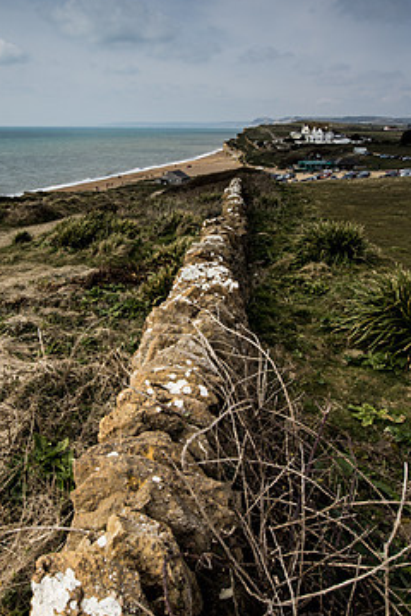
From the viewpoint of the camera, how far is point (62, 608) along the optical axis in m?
1.39

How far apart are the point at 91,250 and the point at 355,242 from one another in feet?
19.3

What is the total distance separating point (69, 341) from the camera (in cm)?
467

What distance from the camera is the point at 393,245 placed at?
27.6 feet

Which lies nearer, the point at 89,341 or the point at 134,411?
the point at 134,411

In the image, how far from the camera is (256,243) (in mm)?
9236

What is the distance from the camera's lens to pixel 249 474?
2222mm

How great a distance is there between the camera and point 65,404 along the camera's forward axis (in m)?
3.51

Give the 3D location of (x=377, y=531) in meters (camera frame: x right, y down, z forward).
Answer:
(0.96, 1.25, 2.38)

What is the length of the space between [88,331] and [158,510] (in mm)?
3543

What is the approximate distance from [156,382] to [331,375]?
2.19 metres

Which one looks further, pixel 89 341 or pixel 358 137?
pixel 358 137

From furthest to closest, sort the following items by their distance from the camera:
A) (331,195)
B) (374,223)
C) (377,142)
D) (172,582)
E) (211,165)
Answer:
1. (377,142)
2. (211,165)
3. (331,195)
4. (374,223)
5. (172,582)

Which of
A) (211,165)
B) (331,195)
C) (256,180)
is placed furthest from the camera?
(211,165)

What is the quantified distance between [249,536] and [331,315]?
4.03 metres

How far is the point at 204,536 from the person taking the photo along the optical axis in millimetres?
1744

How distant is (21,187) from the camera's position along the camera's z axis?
123 feet

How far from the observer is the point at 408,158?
47.3 m

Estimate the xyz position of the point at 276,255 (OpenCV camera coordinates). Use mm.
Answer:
(1450, -1132, 8164)

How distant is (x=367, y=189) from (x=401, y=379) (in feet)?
52.9

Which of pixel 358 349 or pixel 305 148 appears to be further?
pixel 305 148

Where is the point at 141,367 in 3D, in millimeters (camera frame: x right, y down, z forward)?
(-551, 482, 3215)

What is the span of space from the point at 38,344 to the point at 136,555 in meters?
3.55
